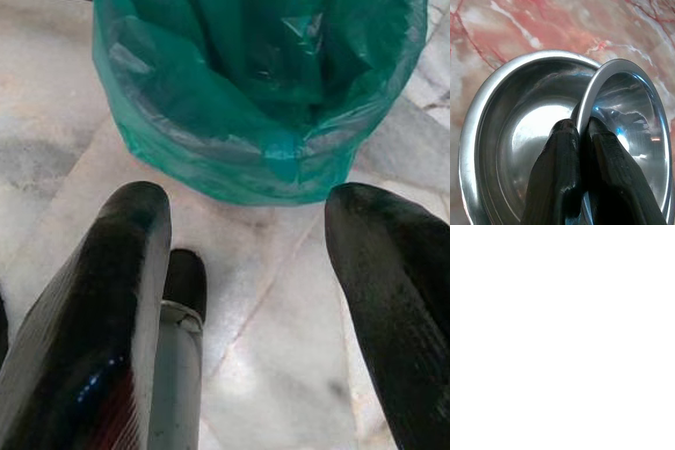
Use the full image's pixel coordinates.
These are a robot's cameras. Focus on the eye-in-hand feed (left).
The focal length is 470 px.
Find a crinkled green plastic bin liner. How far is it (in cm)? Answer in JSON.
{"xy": [262, 43], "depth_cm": 55.5}
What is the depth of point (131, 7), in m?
0.39
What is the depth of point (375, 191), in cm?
8.9
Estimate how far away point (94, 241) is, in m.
0.07
